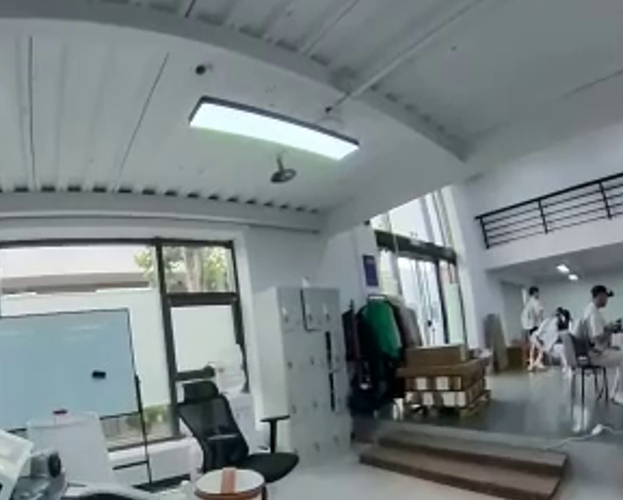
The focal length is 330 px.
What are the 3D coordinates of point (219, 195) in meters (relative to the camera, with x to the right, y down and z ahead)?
(-0.934, -0.603, 3.539)

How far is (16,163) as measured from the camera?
6.299 ft

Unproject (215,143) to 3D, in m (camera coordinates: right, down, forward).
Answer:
(-0.713, -0.879, 2.669)

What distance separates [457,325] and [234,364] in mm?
5478

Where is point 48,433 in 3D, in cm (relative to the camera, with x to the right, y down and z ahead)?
(-35.3, 24.4, 30.1)

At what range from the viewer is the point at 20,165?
1955 mm

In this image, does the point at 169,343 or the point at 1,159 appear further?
the point at 169,343

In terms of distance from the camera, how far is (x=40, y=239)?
250.8 centimetres

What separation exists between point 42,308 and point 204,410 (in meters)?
1.867

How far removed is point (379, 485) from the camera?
2456 millimetres

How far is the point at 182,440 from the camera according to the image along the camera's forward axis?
2.771 m

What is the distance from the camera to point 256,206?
3918 mm

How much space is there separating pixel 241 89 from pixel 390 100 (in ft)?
3.563

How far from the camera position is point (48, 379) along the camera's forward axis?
1.712m

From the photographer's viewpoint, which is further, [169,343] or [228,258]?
[228,258]

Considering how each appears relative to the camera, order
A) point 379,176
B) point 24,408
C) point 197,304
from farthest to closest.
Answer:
point 379,176 → point 197,304 → point 24,408

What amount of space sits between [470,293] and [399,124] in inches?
218.18

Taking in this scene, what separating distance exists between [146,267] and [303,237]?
206.3 centimetres

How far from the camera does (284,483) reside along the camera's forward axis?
2466mm

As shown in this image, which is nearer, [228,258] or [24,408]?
[24,408]

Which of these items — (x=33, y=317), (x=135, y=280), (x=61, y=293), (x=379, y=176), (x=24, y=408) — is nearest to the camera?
(x=24, y=408)

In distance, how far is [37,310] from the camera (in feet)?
7.498

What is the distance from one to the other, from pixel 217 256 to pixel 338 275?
5.559 feet
